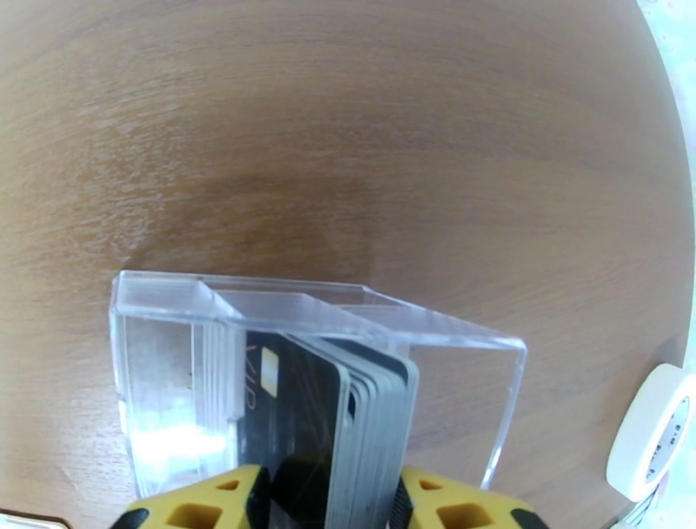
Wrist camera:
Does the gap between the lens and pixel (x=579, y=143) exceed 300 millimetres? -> no
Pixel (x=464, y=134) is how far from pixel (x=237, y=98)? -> 9 centimetres
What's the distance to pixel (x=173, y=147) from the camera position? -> 11 centimetres
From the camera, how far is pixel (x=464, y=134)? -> 13 centimetres
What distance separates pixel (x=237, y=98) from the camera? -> 11 centimetres
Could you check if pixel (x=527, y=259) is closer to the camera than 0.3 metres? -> yes
